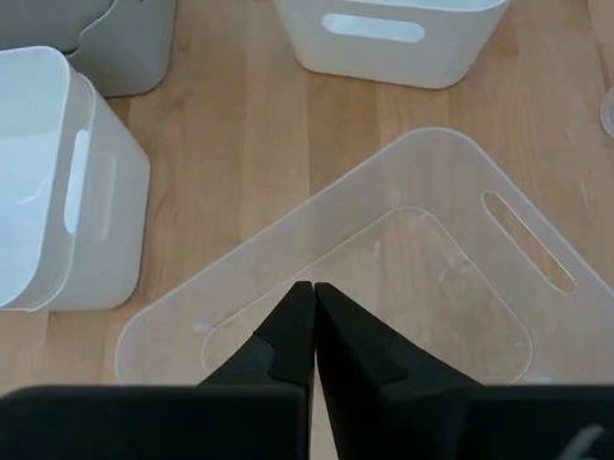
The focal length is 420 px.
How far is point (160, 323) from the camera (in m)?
0.279
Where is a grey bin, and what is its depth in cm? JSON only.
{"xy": [111, 33], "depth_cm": 26.3}
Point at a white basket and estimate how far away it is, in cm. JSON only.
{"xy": [404, 42], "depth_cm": 24.0}
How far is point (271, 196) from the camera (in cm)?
28.6
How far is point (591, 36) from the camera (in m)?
0.269
